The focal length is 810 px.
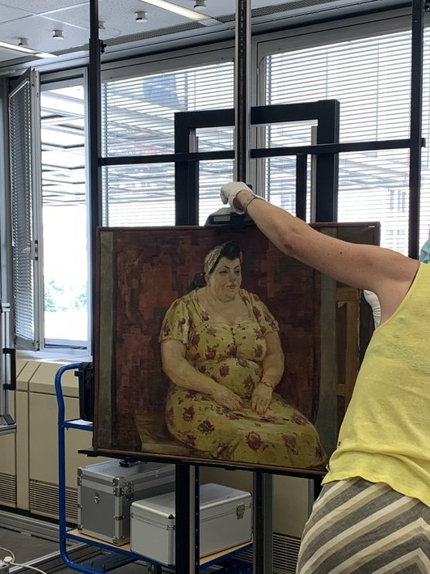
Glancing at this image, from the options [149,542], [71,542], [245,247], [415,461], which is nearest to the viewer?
[415,461]

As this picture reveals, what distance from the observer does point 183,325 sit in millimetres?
2116

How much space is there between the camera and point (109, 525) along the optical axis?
11.4ft

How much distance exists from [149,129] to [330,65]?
1.18 metres

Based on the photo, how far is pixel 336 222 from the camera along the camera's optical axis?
77.1 inches

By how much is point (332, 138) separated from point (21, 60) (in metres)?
3.38

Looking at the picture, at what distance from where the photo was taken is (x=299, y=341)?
201 cm

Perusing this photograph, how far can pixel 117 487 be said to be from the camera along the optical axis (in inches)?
136

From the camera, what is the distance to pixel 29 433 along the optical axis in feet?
15.3

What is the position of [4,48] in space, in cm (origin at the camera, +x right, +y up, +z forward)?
(-121, 136, 479)

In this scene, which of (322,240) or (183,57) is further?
(183,57)

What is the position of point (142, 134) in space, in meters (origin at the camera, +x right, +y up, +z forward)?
(-0.41, 0.86, 4.72)

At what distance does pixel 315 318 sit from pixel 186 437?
1.53ft

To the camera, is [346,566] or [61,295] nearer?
[346,566]

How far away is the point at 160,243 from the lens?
2.15m

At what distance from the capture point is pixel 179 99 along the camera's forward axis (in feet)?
15.1

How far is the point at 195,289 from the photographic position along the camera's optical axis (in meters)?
2.11

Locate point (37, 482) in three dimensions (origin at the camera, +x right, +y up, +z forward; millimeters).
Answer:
(-1025, -1127, 4643)

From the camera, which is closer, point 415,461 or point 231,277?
point 415,461

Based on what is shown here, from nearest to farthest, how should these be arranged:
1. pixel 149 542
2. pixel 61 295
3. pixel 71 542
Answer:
pixel 149 542 < pixel 71 542 < pixel 61 295

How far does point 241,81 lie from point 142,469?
6.72ft

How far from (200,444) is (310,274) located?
52 centimetres

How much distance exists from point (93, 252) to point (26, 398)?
2.69m
